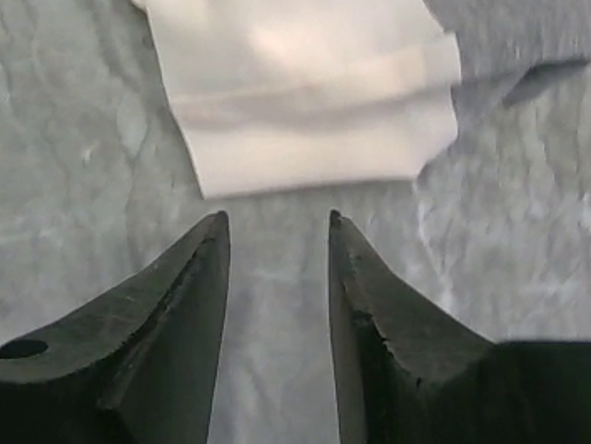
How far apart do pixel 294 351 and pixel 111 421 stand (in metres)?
0.150

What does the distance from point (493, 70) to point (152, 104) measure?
88 millimetres

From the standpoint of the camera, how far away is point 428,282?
0.734 feet

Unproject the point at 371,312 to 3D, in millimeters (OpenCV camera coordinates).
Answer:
(10, 12, 92)

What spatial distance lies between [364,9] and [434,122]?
0.130ft

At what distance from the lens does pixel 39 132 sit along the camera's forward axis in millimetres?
163

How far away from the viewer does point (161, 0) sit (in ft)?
0.486

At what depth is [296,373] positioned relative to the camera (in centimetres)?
21.3

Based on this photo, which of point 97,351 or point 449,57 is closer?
point 97,351

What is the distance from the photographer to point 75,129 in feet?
0.544

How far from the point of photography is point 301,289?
20.5cm

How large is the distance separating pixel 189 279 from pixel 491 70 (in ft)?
0.320

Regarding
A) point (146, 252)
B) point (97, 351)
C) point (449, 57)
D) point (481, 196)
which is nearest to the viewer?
point (97, 351)

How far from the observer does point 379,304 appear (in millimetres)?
95

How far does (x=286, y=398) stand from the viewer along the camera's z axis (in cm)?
21.4

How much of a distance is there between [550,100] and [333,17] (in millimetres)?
105

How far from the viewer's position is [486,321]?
0.239 metres

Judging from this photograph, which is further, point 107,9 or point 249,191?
point 249,191

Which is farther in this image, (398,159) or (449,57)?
(398,159)

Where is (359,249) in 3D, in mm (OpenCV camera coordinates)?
(12, 5, 121)

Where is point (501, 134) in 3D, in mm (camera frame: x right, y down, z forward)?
(69, -30, 219)

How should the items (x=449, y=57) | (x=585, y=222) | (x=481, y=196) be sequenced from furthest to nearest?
1. (x=585, y=222)
2. (x=481, y=196)
3. (x=449, y=57)

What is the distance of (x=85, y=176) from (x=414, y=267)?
0.359 feet
